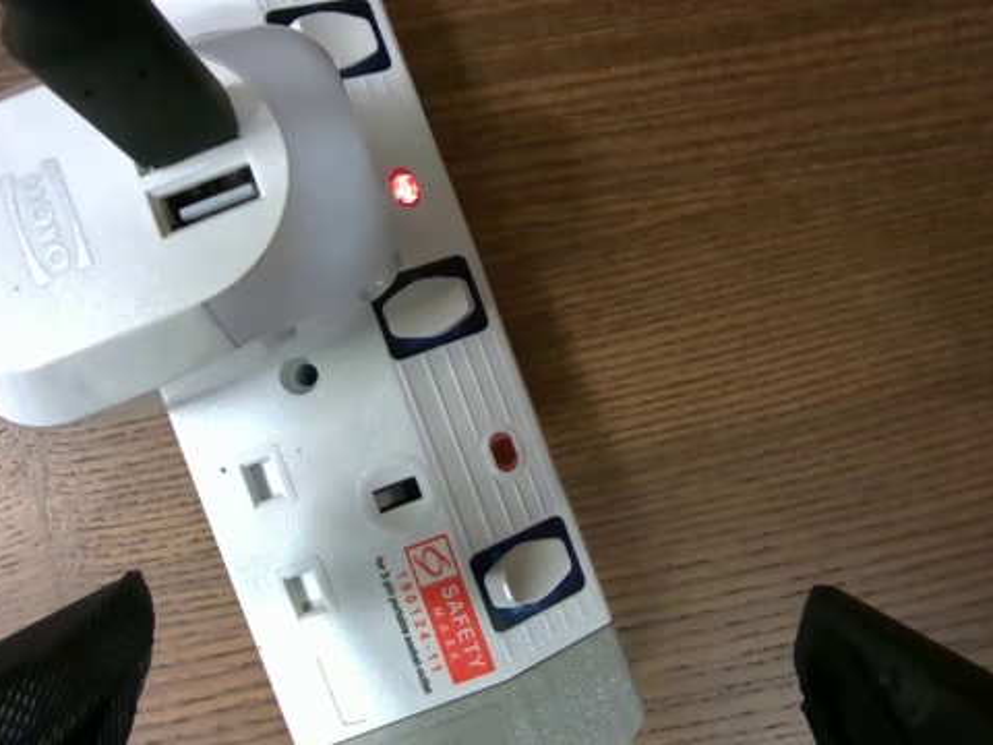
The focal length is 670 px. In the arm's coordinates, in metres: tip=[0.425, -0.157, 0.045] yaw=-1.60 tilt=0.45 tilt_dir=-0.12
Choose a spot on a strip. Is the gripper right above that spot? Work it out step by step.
Strip: at (441, 456)
Spot straight below the gripper: (468, 561)
Gap right in the picture: about -0.006 m
Gap up in the picture: about 0.020 m
Picture right, in the arm's axes = (cos(yaw), sin(yaw)) = (cos(-1.60), sin(-1.60)) = (-0.029, -1.000)
Picture up, in the arm's axes = (-sin(yaw), cos(yaw)) = (1.000, -0.029)
Move = gap right * picture right + gap up * picture up = -0.006 * (-0.029, -1.000) + 0.020 * (1.000, -0.029) = (0.020, 0.005) m
New position = tip + move = (0.425, -0.157) + (0.020, 0.005) = (0.445, -0.152) m
Distance to move = sqrt(0.020^2 + 0.005^2) = 0.021 m
Lined up (within 0.02 m)? 0.021 >= 0.02, so no
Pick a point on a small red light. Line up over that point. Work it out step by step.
Small red light: at (406, 191)
Spot straight below the gripper: (468, 561)
Gap right in the picture: about -0.012 m
Gap up in the picture: about 0.068 m
Picture right, in the arm's axes = (cos(yaw), sin(yaw)) = (cos(-1.60), sin(-1.60)) = (-0.029, -1.000)
Picture up, in the arm's axes = (-sin(yaw), cos(yaw)) = (1.000, -0.029)
Move = gap right * picture right + gap up * picture up = -0.012 * (-0.029, -1.000) + 0.068 * (1.000, -0.029) = (0.068, 0.010) m
New position = tip + move = (0.425, -0.157) + (0.068, 0.010) = (0.493, -0.147) m
Distance to move = sqrt(0.068^2 + 0.010^2) = 0.069 m
Lined up before moving (within 0.02 m)? 0.069 >= 0.02, so no
